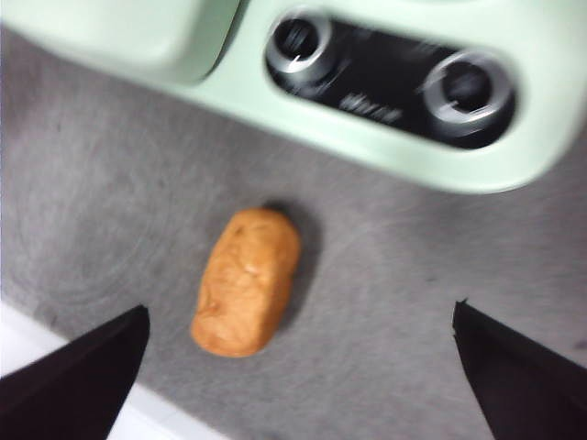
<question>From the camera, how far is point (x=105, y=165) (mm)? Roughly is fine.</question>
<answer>Estimated at 325 mm.</answer>
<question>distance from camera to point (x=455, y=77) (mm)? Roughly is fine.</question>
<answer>Somewhere near 189 mm.</answer>
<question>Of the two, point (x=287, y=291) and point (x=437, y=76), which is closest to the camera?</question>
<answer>Point (x=437, y=76), I think.</answer>
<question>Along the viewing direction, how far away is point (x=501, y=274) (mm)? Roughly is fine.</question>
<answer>It's about 240 mm away.</answer>
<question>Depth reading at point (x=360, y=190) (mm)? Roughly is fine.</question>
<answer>It's 267 mm away.</answer>
